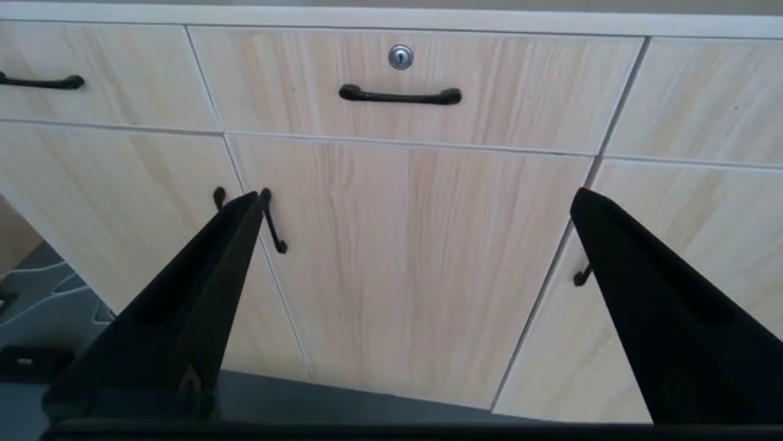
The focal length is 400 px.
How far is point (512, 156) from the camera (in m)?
0.41
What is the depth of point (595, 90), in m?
0.35
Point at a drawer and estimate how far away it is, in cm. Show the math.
Position in the image: (540, 85)
Edge pixels: (206, 82), (618, 95)
Apparent span = √((618 - 206)² + (95 - 82)²) = 412 px
True span ≈ 37.7 cm
Depth = focal length · true span / apparent span = 400 · 37.7 / 412 = 36.6 cm
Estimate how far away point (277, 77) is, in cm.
36.7
